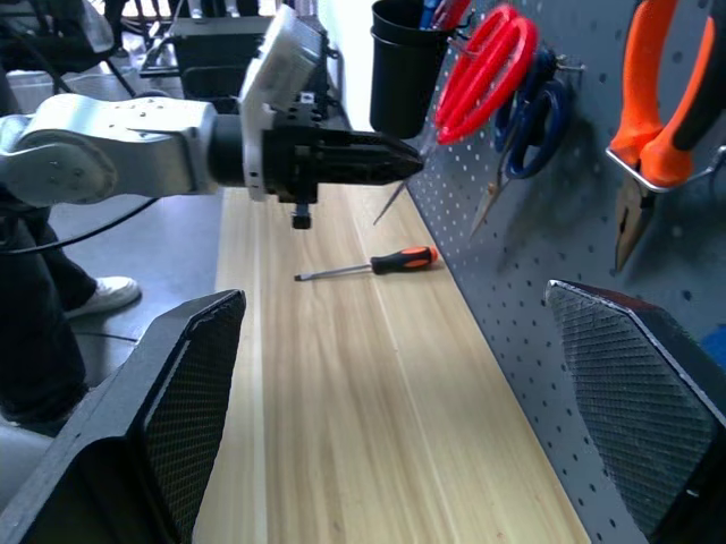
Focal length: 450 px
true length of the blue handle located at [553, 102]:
0.068m
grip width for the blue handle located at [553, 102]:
0.031m
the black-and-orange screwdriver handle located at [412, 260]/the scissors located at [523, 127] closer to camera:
the scissors
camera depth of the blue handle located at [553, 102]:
0.281m
